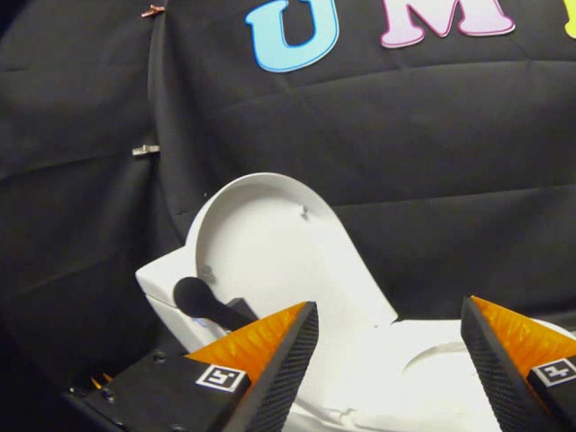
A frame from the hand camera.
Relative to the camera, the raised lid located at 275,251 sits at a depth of 0.458 meters.
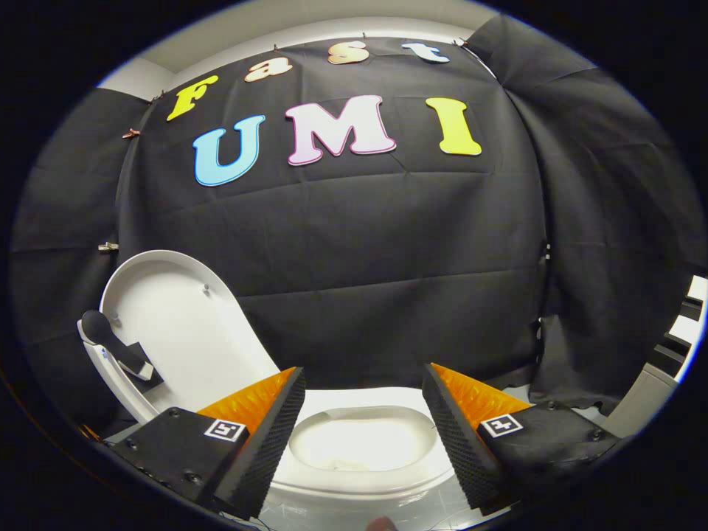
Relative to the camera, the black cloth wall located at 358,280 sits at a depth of 0.748 meters.
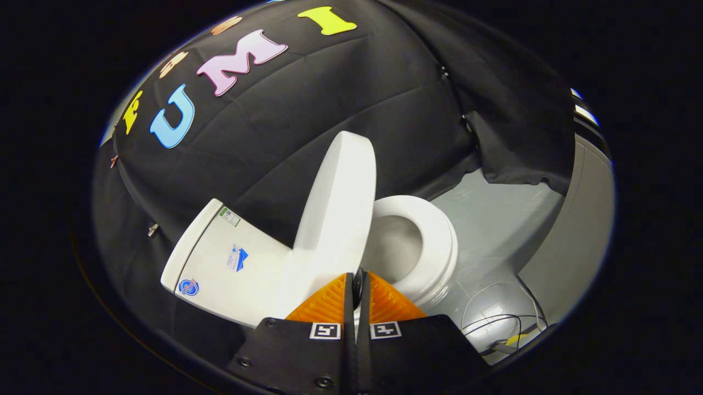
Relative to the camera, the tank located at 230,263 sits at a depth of 0.345 meters.
